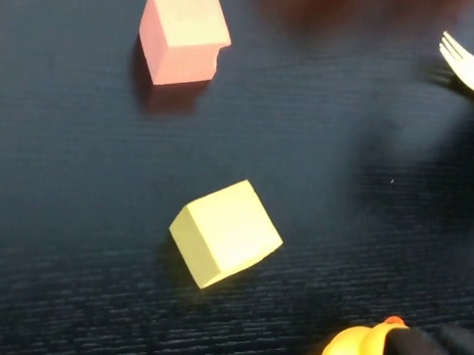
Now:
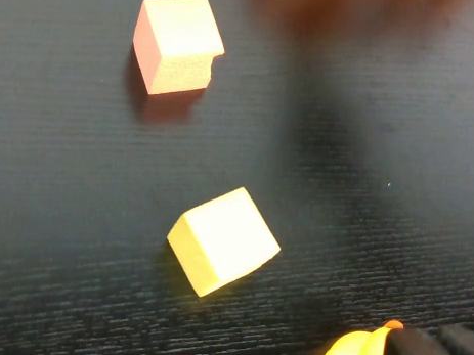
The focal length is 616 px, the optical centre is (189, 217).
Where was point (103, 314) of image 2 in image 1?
[104, 304]
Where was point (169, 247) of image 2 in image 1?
[171, 238]
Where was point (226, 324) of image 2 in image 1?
[226, 317]
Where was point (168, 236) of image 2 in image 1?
[170, 228]
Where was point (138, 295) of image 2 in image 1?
[139, 285]
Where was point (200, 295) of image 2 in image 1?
[201, 287]
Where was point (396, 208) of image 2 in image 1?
[399, 204]
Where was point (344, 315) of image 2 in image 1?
[344, 310]
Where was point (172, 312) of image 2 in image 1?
[173, 303]
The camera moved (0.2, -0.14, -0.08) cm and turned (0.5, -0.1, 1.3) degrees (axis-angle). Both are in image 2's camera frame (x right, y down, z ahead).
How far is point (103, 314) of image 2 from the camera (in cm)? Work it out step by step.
Same point in image 1: (104, 304)
Lens distortion: small
With the camera's turn undone = (104, 304) rotated by (-0.5, 0.1, -1.3) degrees = (107, 311)
Parallax in x = 107 - 103 = 4 px, too small to triangulate
Depth by eye ≈ 30.2 cm
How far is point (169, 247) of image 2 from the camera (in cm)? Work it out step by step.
Same point in image 1: (171, 238)
Lens distortion: small
With the camera's turn undone = (171, 238) rotated by (-0.5, 0.1, -1.3) degrees = (173, 244)
Parallax in x = 173 - 169 = 4 px, too small to triangulate
Depth by eye ≈ 32.6 cm
